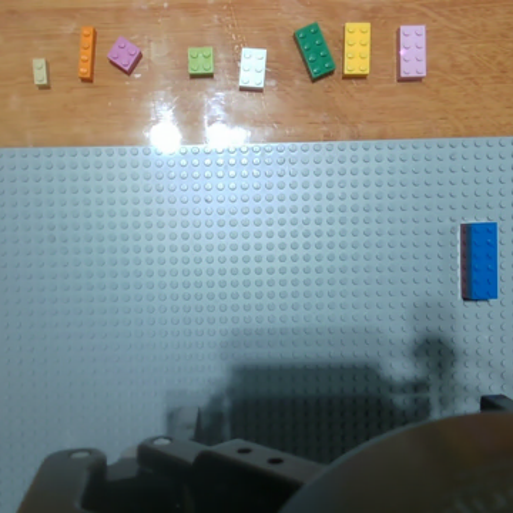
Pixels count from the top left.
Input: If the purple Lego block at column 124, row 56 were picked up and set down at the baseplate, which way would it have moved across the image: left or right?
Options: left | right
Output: right
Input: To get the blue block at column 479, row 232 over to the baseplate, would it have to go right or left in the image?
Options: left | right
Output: left
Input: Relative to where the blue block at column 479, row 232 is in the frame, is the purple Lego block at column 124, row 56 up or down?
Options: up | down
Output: up
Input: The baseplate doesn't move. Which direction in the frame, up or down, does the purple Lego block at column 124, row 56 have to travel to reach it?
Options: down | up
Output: down
